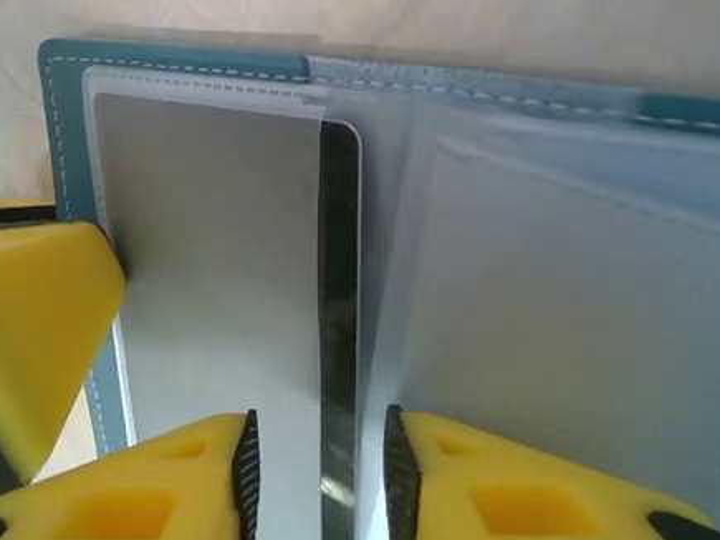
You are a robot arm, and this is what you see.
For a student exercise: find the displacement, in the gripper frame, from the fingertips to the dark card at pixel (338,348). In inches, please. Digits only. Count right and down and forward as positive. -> (0.1, -0.1, 0.7)
